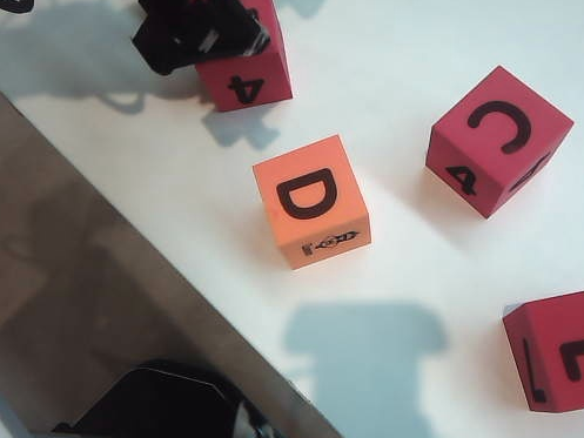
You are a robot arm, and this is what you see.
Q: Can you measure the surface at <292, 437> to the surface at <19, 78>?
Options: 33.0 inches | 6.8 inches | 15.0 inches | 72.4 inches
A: 33.0 inches
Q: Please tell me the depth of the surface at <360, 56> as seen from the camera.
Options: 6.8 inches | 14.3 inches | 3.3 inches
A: 14.3 inches
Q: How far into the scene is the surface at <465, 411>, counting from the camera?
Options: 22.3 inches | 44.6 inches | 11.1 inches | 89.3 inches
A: 11.1 inches
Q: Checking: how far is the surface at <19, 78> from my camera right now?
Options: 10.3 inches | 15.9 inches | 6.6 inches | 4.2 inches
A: 15.9 inches
